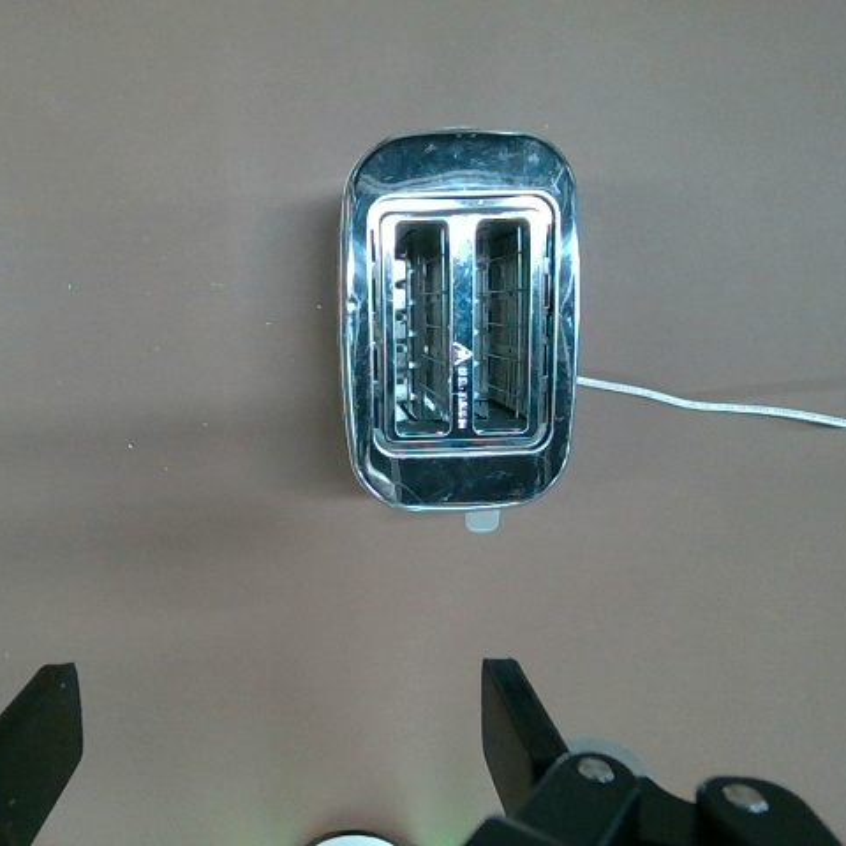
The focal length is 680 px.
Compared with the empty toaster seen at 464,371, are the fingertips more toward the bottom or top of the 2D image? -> bottom
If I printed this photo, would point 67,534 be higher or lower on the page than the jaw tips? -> higher
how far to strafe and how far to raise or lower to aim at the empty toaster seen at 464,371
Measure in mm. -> right: 105, then up: 62
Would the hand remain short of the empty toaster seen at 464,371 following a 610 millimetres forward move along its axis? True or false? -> false
